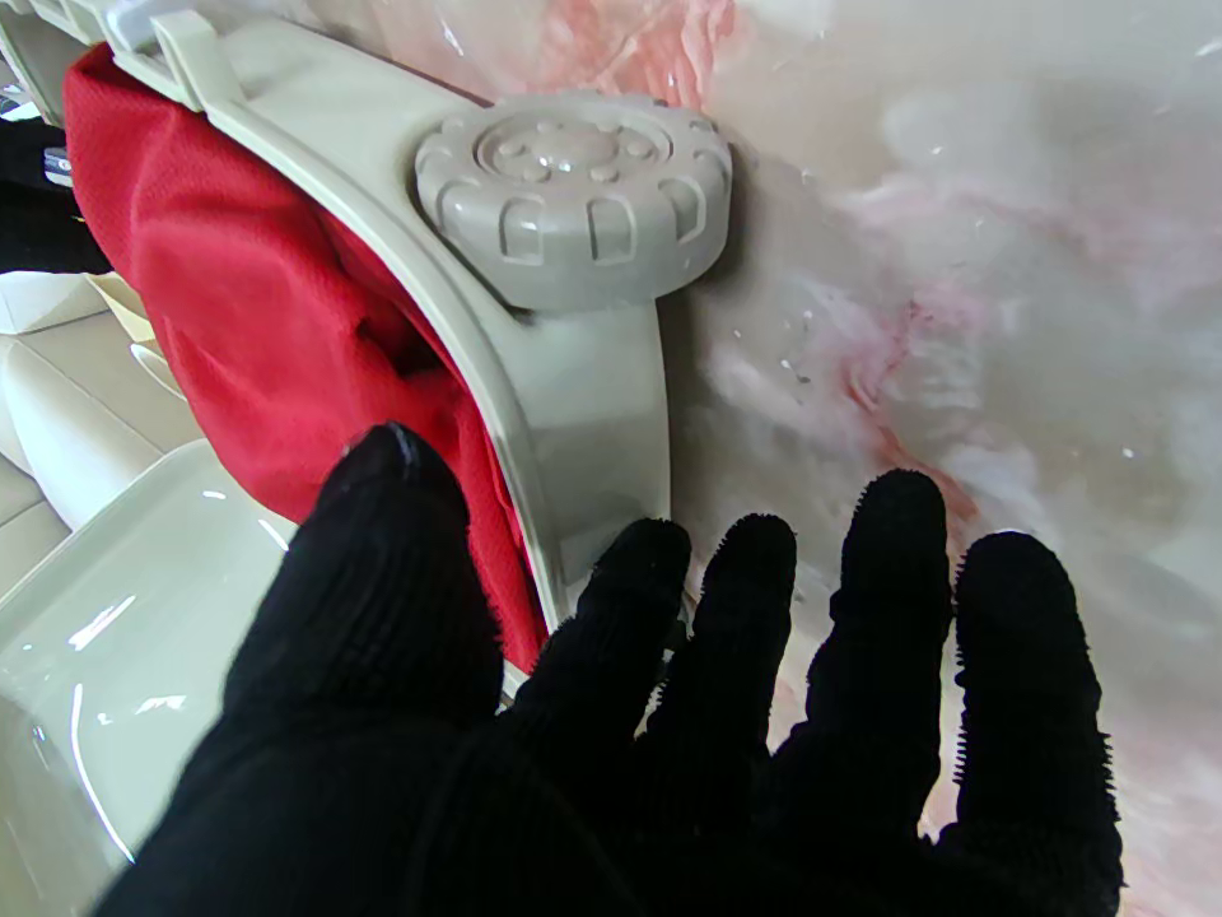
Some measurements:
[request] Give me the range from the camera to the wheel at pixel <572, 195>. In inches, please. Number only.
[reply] 4.6
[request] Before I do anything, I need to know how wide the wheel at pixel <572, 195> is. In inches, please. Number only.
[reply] 2.2
